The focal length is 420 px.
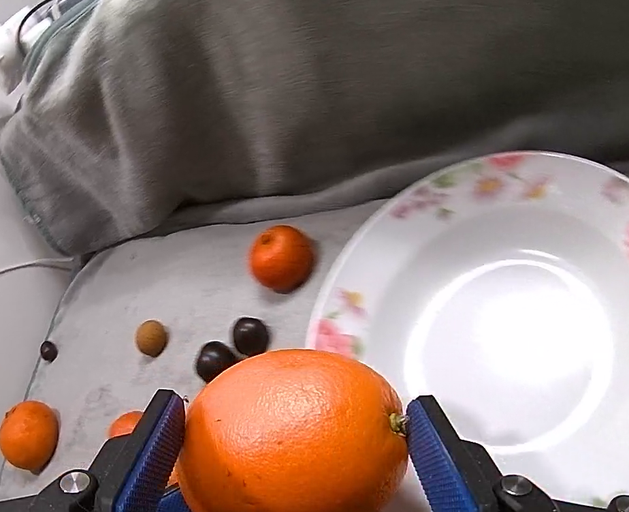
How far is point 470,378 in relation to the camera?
6.70 inches

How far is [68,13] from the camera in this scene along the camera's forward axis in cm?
23.0

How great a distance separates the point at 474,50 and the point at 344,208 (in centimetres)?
14.3

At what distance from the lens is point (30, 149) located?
1.180ft

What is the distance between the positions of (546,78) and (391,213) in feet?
0.36

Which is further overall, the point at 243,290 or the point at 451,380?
the point at 243,290

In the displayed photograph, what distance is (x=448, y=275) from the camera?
0.20 metres

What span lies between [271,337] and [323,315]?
0.06 m

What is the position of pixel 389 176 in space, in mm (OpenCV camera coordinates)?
(48, -51, 265)

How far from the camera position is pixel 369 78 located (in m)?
0.20

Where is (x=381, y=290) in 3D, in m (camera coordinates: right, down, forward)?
(0.033, 0.017, 0.206)

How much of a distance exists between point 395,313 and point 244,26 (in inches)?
6.43

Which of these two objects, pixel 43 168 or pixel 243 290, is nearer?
pixel 243 290

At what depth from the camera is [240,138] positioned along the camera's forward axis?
0.934 ft

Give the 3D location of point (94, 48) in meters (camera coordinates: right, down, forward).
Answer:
(-0.139, -0.139, 0.222)

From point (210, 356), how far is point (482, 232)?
171 millimetres

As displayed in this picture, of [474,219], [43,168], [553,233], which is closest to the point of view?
[553,233]

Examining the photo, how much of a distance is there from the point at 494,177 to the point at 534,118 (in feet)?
0.15

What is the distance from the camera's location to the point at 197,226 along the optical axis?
1.224 ft

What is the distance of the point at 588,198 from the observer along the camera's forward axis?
0.527ft

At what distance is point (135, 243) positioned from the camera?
16.86 inches

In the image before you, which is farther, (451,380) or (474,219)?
(474,219)

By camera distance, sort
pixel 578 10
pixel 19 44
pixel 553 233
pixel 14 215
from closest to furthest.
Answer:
pixel 578 10 < pixel 553 233 < pixel 19 44 < pixel 14 215
